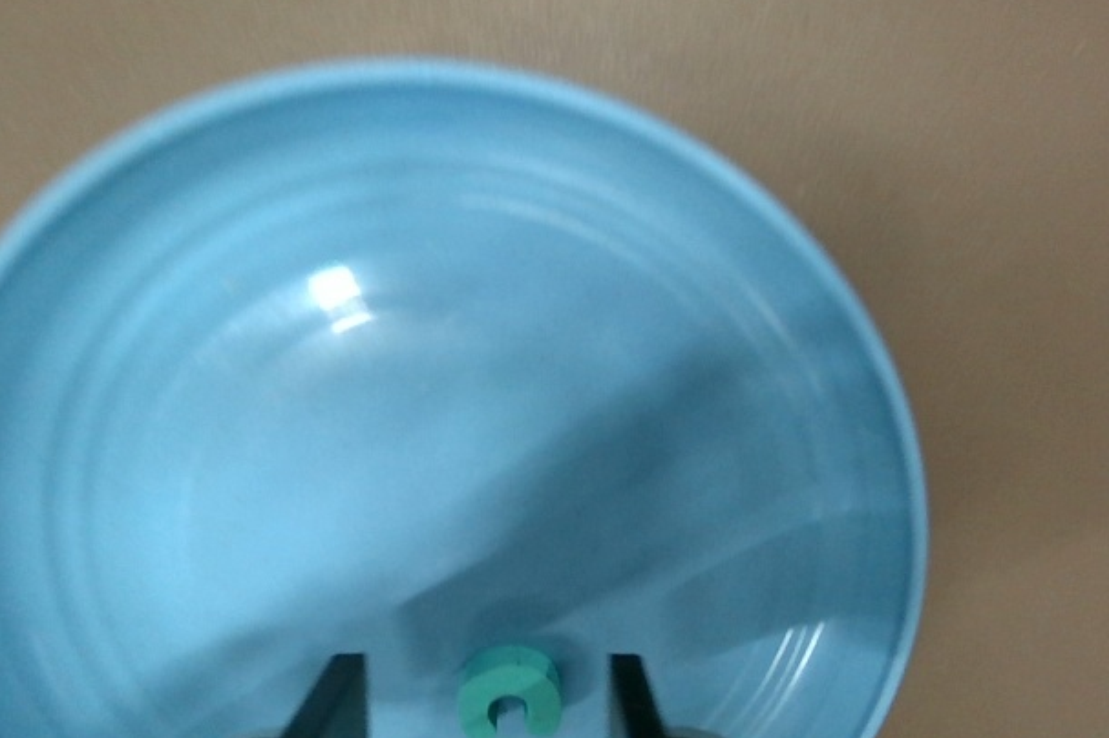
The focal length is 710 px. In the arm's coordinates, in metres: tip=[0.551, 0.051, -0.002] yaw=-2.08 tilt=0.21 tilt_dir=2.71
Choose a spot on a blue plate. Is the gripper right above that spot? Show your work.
Blue plate: at (417, 366)
Spot straight below the gripper: (485, 688)
Error right in the picture ≈ -0.011 m
Error up in the picture ≈ 0.077 m
Picture right, in the arm's axes = (cos(yaw), sin(yaw)) = (cos(-2.08), sin(-2.08)) = (-0.487, -0.873)
Picture up, in the arm's axes = (-sin(yaw), cos(yaw)) = (0.873, -0.487)
Move = error right × picture right + error up × picture up = -0.011 × (-0.487, -0.873) + 0.077 × (0.873, -0.487) = (0.073, -0.028) m
New position = tip + move = (0.551, 0.051) + (0.073, -0.028) = (0.624, 0.023) m
Length of the move = √(0.073² + (-0.028)²) = 0.078 m
Lined up (within 0.02 m)? 0.078 ≥ 0.02, so no
